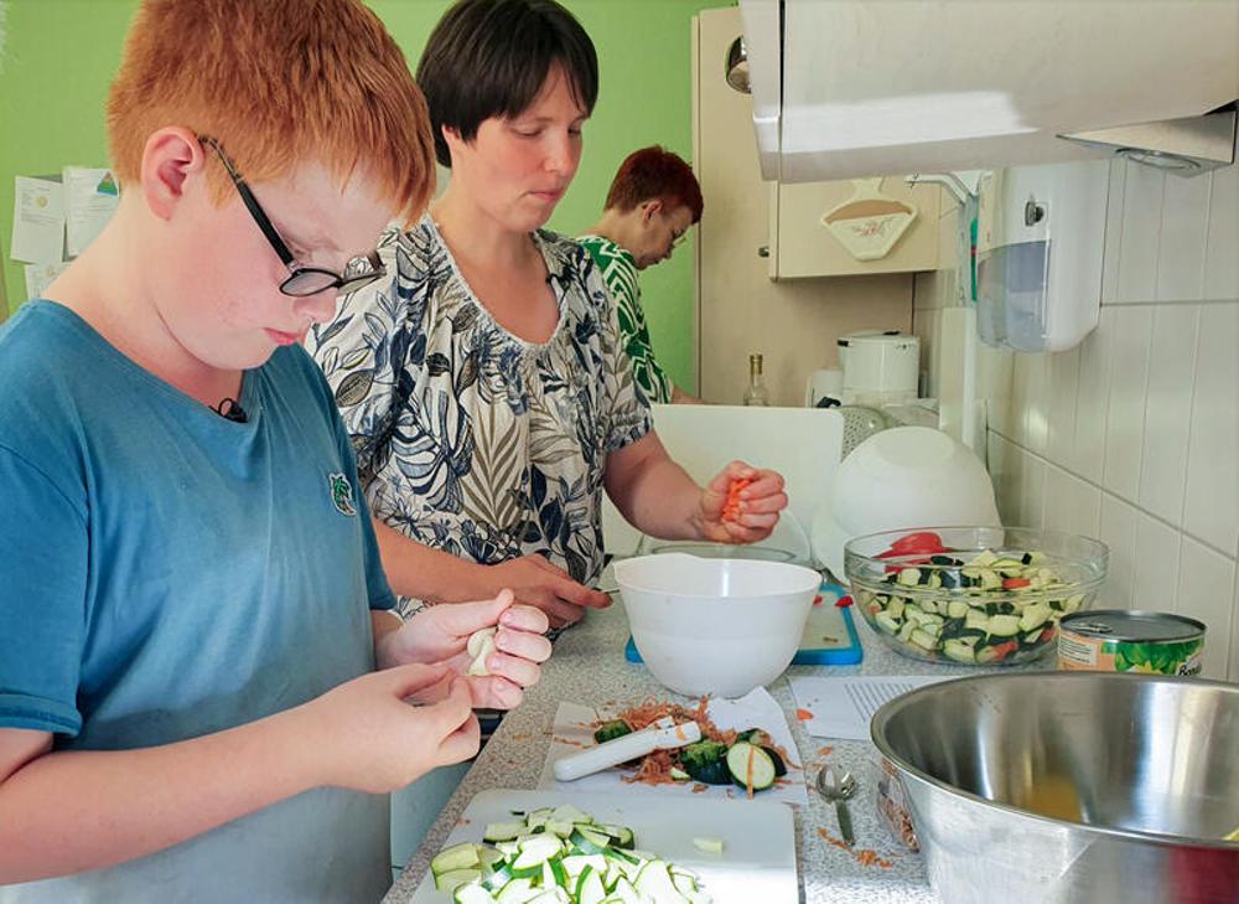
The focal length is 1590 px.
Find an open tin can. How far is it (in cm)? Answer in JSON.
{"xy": [1131, 642], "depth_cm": 131.1}
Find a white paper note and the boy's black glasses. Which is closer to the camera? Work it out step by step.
White paper note: at (721, 717), depth ≈ 149.6 cm
Boy's black glasses: at (300, 272), depth ≈ 120.3 cm
Comparison: 120.3 < 149.6
Answer: boy's black glasses
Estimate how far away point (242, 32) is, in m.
1.17
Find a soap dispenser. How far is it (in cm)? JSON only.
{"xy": [1041, 254], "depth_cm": 172.9}
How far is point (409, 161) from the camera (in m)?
1.23
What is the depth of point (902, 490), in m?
1.86
